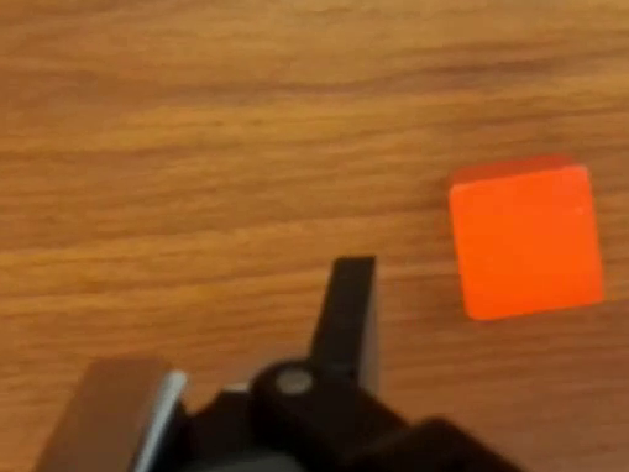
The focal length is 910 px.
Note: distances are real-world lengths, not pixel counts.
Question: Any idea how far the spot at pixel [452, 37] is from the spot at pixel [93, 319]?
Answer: about 11.0 cm

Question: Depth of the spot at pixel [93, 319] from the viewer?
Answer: about 23.4 cm

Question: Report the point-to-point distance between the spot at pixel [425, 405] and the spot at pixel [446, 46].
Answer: about 8.8 cm

